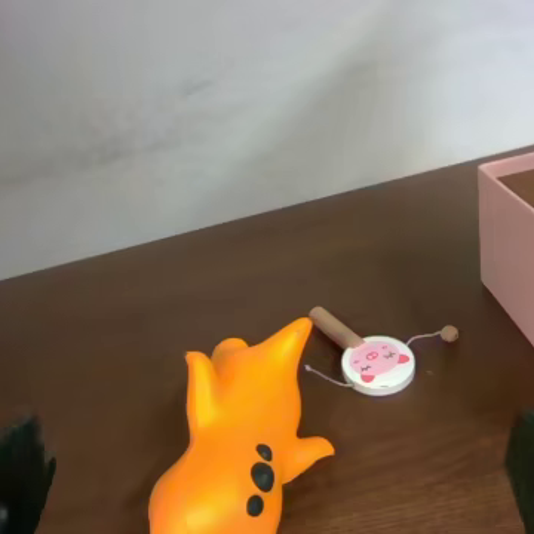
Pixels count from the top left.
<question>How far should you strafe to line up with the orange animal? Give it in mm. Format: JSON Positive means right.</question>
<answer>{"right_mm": -29}</answer>
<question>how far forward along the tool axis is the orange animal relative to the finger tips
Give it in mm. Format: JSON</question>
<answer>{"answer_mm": 76}</answer>
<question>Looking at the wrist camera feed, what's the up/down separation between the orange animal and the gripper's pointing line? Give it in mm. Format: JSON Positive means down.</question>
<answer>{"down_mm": 109}</answer>
